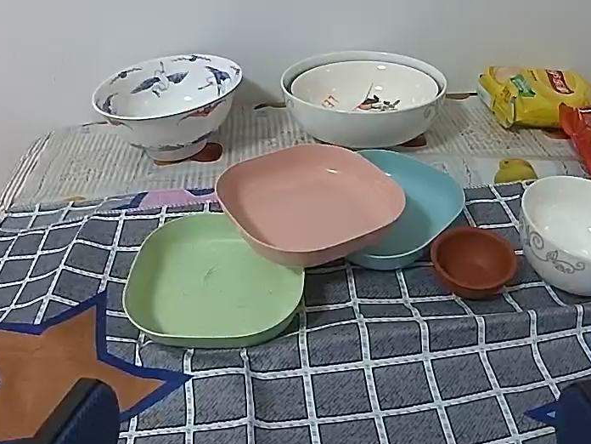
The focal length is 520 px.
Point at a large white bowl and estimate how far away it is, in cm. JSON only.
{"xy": [585, 236], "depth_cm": 44.2}
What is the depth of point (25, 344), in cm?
34.2
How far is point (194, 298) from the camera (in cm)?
41.6
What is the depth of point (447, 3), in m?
0.658
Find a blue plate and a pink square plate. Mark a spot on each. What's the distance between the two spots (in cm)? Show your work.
Blue plate: pixel (434, 198), depth: about 49.6 cm
Pink square plate: pixel (306, 206), depth: about 45.8 cm
Offset in the image plane: about 12.0 cm
Depth offset = 49.6 - 45.8 = 3.8 cm
Total distance = sqrt(offset in the image plane^2 + depth offset^2) = sqrt(12.0^2 + 3.8^2) = 12.6 cm
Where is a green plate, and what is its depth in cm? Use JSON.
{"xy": [199, 287], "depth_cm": 42.6}
